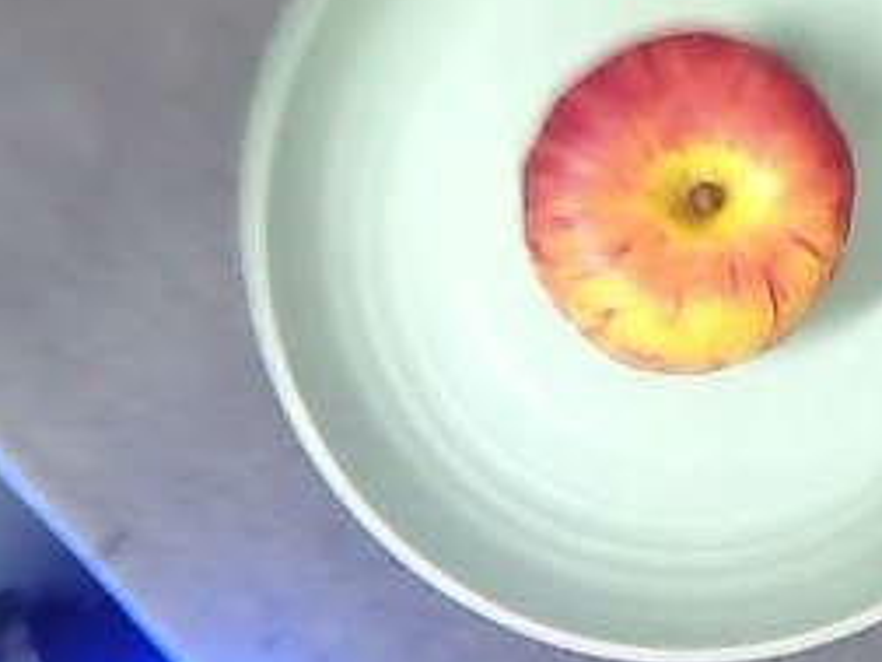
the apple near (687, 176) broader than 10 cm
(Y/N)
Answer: N.
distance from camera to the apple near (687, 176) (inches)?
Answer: The apple near (687, 176) sits about 12 in away.
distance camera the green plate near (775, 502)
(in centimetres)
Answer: Approximately 36 cm.
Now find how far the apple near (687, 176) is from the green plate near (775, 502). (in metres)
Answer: Around 0.09 m, point to point.
